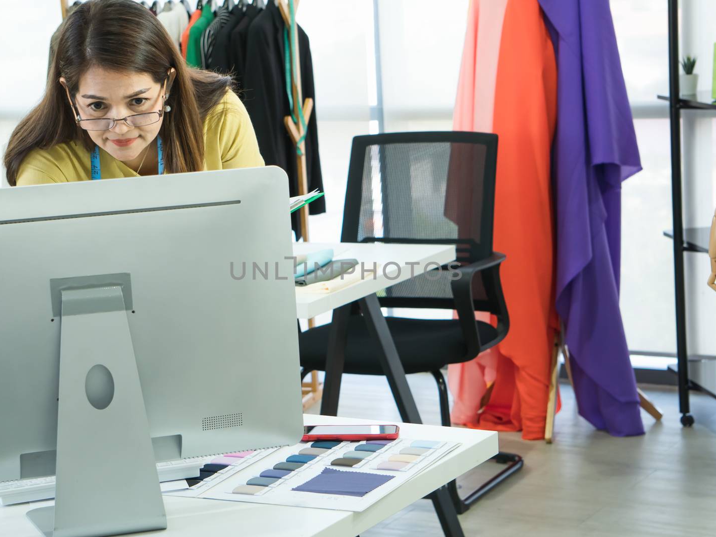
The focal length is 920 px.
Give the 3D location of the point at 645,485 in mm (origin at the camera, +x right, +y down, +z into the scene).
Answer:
(876, 661, 2818)

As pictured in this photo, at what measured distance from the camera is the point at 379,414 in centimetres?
363

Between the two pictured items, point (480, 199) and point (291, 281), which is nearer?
point (291, 281)

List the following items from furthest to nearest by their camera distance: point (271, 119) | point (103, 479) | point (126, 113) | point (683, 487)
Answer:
point (271, 119) → point (683, 487) → point (126, 113) → point (103, 479)

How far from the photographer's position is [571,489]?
2.81 metres

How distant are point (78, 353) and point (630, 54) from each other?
3.08 m

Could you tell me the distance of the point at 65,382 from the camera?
1125 millimetres

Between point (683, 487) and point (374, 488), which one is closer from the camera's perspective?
point (374, 488)

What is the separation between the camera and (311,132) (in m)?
3.76

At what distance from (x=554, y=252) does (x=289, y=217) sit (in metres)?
2.28

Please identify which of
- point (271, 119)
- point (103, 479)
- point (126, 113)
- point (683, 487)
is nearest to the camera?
point (103, 479)

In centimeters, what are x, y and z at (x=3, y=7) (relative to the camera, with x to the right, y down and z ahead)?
(-163, -120, 421)

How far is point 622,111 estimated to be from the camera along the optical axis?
3.22 meters

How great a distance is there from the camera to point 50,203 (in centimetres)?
111

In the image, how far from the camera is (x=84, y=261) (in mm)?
1128

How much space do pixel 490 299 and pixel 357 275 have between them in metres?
0.74

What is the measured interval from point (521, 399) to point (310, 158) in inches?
50.5

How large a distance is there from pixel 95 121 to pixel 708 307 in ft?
8.81

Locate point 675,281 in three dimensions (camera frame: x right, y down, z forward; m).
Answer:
(1.15, 0.05, 3.36)

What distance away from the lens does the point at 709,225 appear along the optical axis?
11.8 ft

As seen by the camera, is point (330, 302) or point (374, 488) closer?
point (374, 488)

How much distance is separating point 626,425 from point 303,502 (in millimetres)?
2308

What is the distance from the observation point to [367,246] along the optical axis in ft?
8.71
